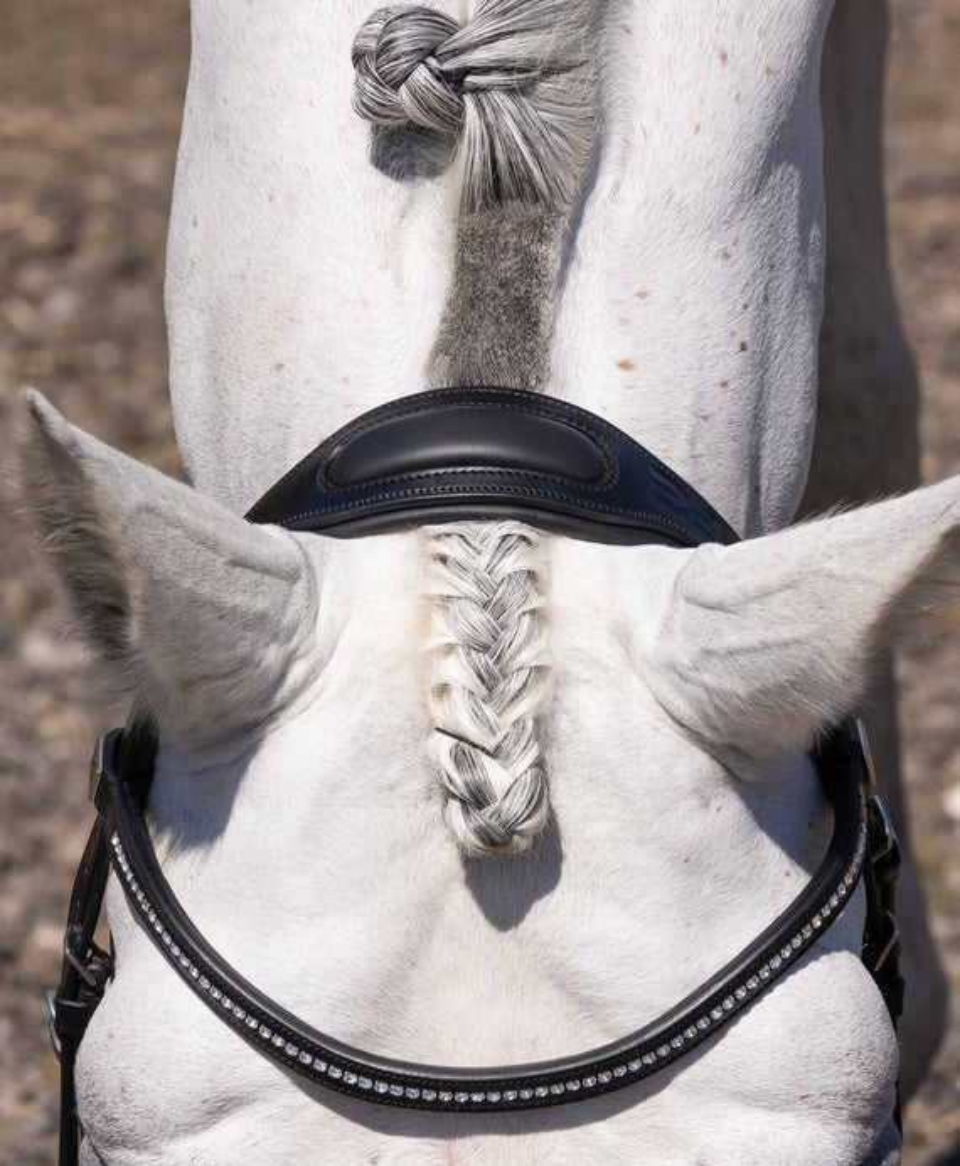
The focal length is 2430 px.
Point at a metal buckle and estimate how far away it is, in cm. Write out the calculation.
Pixel: (866, 752)
Edges: (858, 716), (874, 787)
Size in the image = √((874 − 858)² + (787 − 716)²) = 73 px
Real size ≈ 2.6 cm
Distance = focal length × real size ÷ size in the image = 2430 × 2.6 ÷ 73 = 86.5 cm
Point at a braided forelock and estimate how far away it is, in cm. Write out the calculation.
Pixel: (489, 681)
Edges: (482, 526), (492, 850)
Size in the image = √((492 − 482)² + (850 − 526)²) = 324 px
Real size ≈ 9.9 cm
Distance = focal length × real size ÷ size in the image = 2430 × 9.9 ÷ 324 = 74.2 cm
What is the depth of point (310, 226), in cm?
84.8
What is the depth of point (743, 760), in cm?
77.1
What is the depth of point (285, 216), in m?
0.856
